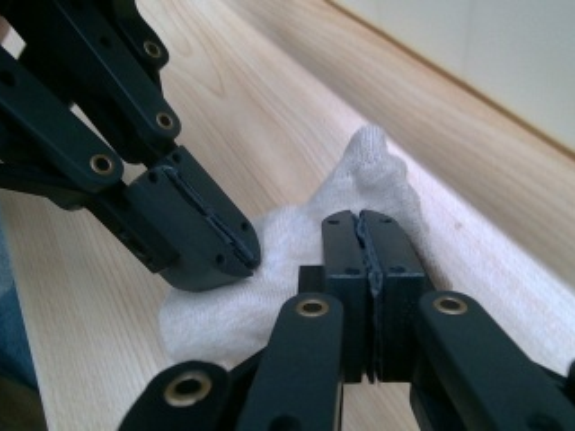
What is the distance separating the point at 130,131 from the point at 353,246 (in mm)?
74

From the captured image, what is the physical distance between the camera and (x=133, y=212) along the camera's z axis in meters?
0.100

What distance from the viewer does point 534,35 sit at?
123mm

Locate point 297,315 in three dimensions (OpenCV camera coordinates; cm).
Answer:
(0.2, 1.6, 6.2)

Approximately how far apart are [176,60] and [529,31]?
0.622 ft

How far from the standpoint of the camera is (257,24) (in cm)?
24.1

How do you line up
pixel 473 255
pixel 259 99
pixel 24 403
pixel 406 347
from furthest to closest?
pixel 24 403, pixel 259 99, pixel 473 255, pixel 406 347

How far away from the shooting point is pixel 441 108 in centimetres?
17.3

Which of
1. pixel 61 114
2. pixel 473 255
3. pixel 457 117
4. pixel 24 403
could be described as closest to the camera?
pixel 61 114

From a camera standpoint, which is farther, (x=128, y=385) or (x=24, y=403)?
(x=24, y=403)

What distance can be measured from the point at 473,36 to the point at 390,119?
0.154 ft

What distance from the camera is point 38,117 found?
8.6 centimetres

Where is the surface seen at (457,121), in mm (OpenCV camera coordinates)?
(75, -42, 166)

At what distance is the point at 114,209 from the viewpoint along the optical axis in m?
0.097

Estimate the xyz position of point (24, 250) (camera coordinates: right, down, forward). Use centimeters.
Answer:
(-11.9, 1.6, 18.8)

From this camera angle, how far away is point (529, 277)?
12.6 cm

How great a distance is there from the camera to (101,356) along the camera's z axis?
0.495ft

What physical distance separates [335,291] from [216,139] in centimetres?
14.5

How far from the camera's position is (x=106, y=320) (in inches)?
6.23

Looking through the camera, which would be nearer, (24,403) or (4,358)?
(24,403)

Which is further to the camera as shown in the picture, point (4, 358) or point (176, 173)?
point (4, 358)

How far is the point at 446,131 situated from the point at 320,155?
0.056 meters

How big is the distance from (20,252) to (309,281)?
16.8 cm
